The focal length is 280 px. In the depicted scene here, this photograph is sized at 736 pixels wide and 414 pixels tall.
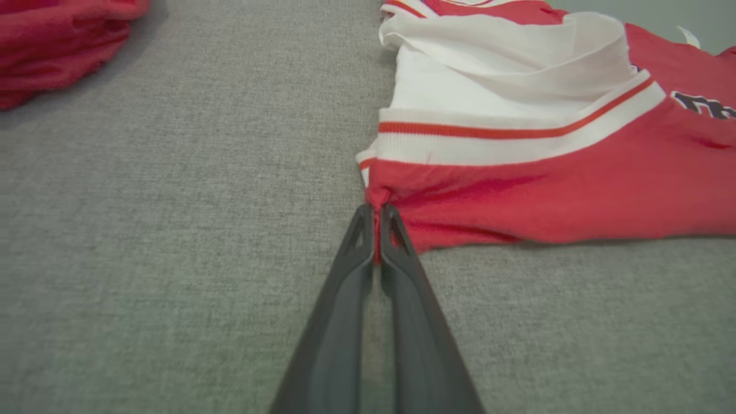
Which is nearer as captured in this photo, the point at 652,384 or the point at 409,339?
the point at 409,339

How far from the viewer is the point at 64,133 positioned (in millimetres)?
114

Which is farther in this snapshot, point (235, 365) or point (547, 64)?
point (547, 64)

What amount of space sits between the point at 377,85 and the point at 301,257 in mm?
103

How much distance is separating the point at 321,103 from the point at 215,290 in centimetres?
9.5

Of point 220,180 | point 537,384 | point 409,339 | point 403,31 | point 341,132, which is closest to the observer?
point 409,339

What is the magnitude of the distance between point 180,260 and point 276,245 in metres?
0.032

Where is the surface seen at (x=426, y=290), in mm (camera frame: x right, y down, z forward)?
(15, 24, 70)

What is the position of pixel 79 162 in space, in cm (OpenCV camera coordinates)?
(-11.5, -1.4, 10.7)

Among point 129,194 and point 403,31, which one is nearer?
point 129,194

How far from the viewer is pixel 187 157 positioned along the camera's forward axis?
4.47 inches

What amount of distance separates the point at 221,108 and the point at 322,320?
0.372ft

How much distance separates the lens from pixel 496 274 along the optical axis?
102 mm

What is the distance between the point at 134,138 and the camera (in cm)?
11.6

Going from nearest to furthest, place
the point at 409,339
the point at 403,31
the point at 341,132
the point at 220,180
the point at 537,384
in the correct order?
1. the point at 409,339
2. the point at 537,384
3. the point at 220,180
4. the point at 341,132
5. the point at 403,31

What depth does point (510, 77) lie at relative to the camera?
13.7cm

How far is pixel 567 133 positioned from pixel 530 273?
67 mm

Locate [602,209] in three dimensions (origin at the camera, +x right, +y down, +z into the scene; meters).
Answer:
(0.098, 0.005, 0.114)

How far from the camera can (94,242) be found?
0.301 ft

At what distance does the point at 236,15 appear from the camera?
0.182 m

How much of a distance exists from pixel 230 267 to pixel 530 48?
0.172m

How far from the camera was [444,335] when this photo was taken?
61mm

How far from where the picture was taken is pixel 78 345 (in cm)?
7.7
